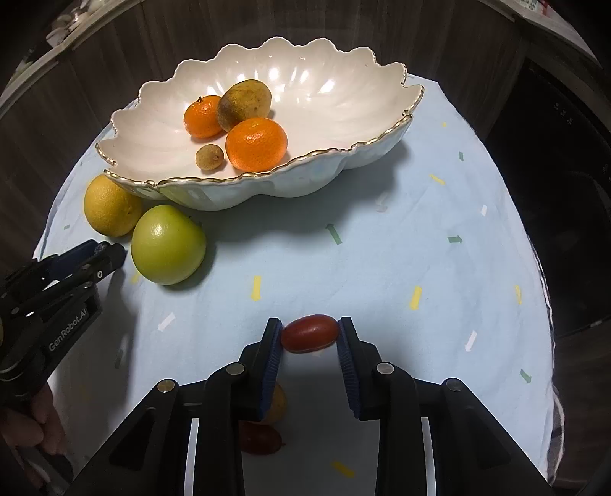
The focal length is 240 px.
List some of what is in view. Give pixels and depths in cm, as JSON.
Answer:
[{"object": "pale blue tablecloth", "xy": [382, 267], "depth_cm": 14.2}, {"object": "green apple", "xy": [167, 244], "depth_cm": 10.8}]

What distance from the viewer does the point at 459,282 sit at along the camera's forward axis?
0.135m

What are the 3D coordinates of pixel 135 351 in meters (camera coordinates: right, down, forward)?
(-0.114, 0.057, 0.115)

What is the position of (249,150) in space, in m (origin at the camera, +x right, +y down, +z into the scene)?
(-0.041, -0.077, 0.144)

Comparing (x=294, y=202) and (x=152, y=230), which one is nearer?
(x=152, y=230)

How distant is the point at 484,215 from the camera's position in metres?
0.156

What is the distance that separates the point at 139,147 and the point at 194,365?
19.4cm

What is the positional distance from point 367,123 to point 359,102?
0.041 meters

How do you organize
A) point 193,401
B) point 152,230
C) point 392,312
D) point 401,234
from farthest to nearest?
point 401,234
point 392,312
point 152,230
point 193,401

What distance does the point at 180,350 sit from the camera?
0.387 feet

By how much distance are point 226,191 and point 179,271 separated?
5.3 centimetres

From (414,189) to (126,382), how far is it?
0.255m

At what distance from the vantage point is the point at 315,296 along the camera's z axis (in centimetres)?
13.4

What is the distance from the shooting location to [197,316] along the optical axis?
127 millimetres

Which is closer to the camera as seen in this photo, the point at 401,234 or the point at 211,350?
the point at 211,350

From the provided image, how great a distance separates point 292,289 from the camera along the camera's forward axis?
13.6cm

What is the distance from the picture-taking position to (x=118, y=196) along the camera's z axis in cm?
12.3

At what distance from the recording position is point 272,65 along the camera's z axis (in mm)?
217
